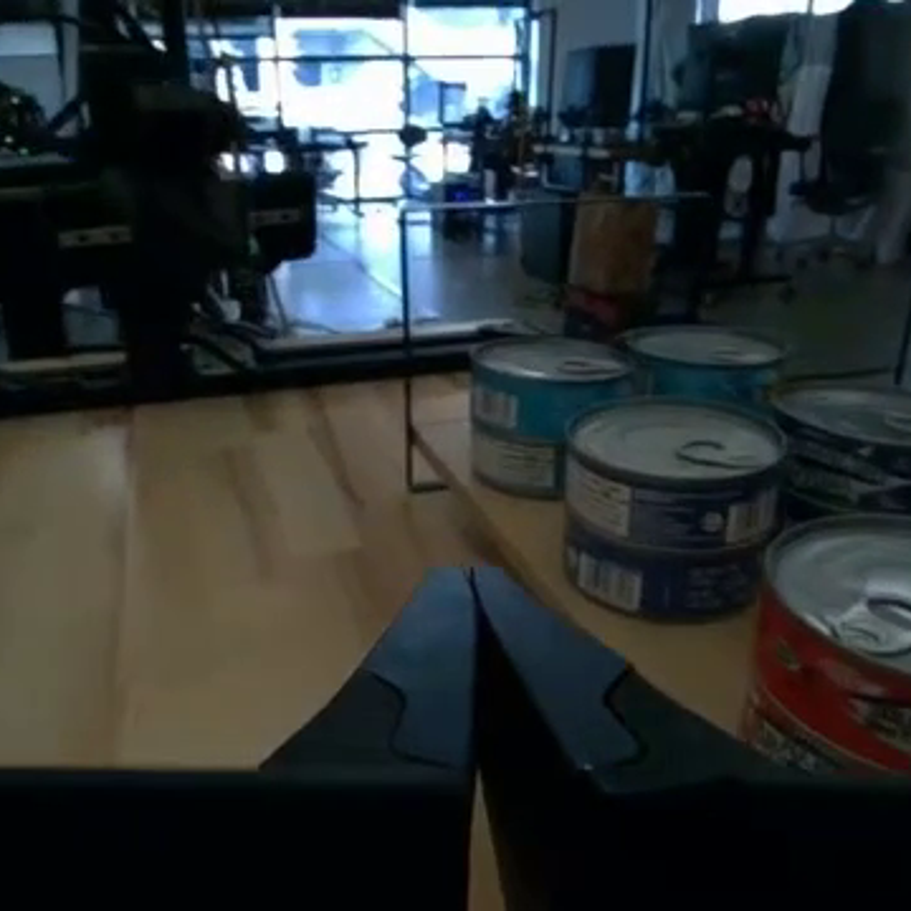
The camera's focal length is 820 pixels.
Camera stays still; the blue tin at (x=704, y=363) moves. Right or left to be horizontally centred?
Answer:
Left.
Given a 0.043 m finger opening, is the round blue-labelled tuna tin at (x=671, y=456) narrow enough? Write 1 for yes and 0 for no.
Answer:
0
With respect to the blue tin at (x=704, y=363), what is the relative position of the round blue-labelled tuna tin at (x=671, y=456) along the camera's left/right, up/down and forward/back axes?
Answer:
0.053 m left; 0.049 m down; 0.101 m back.
